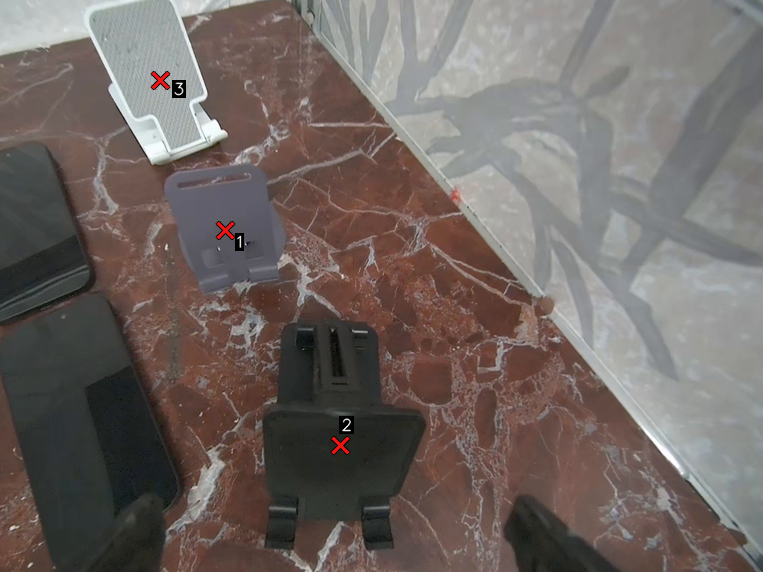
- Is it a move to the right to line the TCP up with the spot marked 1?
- No
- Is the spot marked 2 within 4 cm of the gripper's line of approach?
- Yes
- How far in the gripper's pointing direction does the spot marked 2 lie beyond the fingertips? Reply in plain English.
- The remaining forward travel before the fingers are even with the spot marked 2 is 5.0 cm.
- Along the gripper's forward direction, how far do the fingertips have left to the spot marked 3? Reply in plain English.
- To be level with the spot marked 3, the gripper must still advance 26.4 cm.
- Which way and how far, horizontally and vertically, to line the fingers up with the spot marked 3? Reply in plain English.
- The sideways and vertical offset from the gripper's axis to the spot marked 3 is 13.2 cm to the left and 11.6 cm up.
